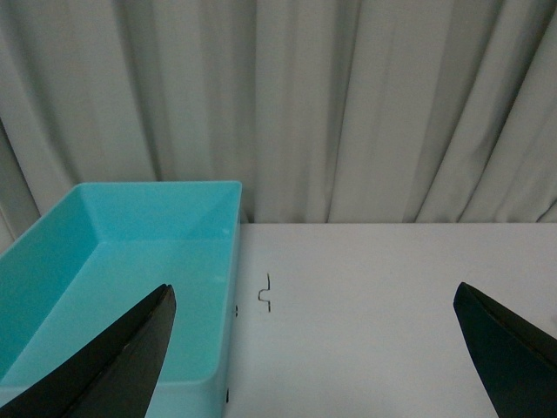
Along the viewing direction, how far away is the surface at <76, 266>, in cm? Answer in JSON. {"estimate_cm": 47.9}
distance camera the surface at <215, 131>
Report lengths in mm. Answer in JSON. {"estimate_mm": 466}
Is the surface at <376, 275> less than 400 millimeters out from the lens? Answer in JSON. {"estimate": false}
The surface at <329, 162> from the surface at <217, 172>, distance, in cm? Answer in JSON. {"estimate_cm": 16.1}
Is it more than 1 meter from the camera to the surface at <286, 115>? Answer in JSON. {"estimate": false}
